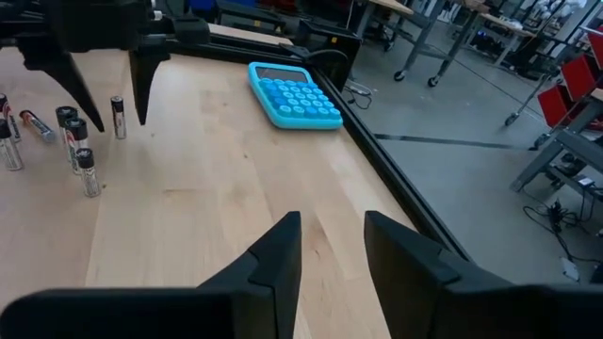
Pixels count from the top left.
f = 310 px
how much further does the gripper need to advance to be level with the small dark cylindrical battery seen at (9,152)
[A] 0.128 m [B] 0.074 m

[A]

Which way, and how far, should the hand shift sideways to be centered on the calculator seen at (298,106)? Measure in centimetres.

left: 1.7 cm

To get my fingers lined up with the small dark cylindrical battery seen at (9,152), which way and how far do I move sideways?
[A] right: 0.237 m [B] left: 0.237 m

[B]

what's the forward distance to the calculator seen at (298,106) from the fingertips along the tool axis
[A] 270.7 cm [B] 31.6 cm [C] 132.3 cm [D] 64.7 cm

[B]

